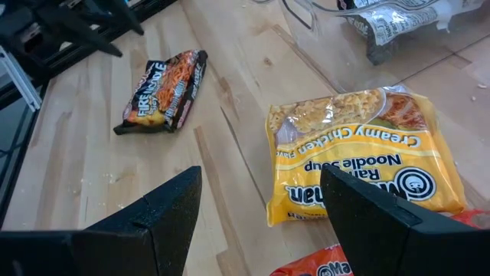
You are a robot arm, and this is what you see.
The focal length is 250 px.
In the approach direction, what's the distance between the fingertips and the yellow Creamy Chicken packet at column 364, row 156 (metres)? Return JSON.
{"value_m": 0.075}
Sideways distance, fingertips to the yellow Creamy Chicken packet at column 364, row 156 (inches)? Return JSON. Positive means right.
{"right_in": 3.2}
